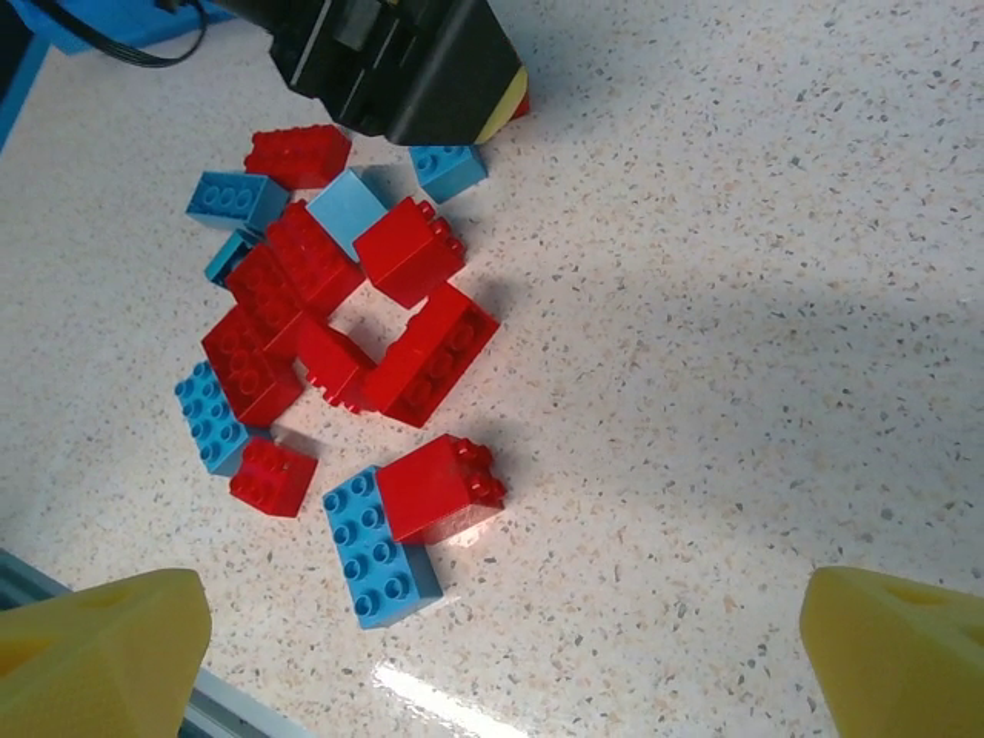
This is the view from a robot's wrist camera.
Does the red brick at (x=438, y=488) come in narrower than 3 inches?
1) No 2) Yes
Answer: 2) Yes
how far and which way, in camera directions (left/right, up/down, forward/back), is the blue brick at (x=377, y=548) from the red brick at (x=438, y=488)?
1) left 1.1 inches / up 1.1 inches / forward 0.6 inches 2) right 1.1 inches / up 1.1 inches / forward 0.6 inches 3) right 1.1 inches / down 1.1 inches / forward 0.6 inches 4) left 1.1 inches / down 1.1 inches / forward 0.6 inches
Answer: 4) left 1.1 inches / down 1.1 inches / forward 0.6 inches
